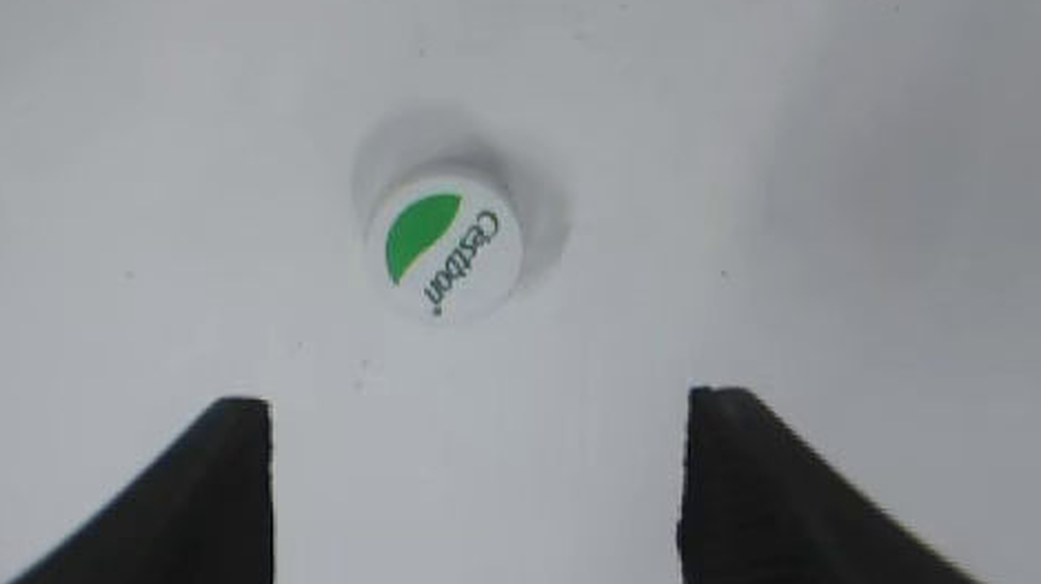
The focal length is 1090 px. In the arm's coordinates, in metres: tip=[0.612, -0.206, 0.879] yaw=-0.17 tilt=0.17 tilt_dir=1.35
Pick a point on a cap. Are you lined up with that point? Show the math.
Cap: at (442, 252)
Spot straight below the gripper: (471, 271)
Error right in the image ≈ -0.006 m
Error up in the image ≈ 0.004 m
Image right, in the arm's axes = (cos(yaw), sin(yaw)) = (cos(-0.17), sin(-0.17)) = (0.986, -0.169)
Image up, in the arm's axes = (-sin(yaw), cos(yaw)) = (0.169, 0.986)
Move = error right * image right + error up * image up = -0.006 * (0.986, -0.169) + 0.004 * (0.169, 0.986) = (-0.005, 0.005) m
Target = tip + move = (0.612, -0.206) + (-0.005, 0.005) = (0.607, -0.201) m
Length of the move = sqrt((-0.005)^2 + 0.005^2) = 0.007 m
Lined up (within 0.02 m)? 0.007 < 0.02, so yes
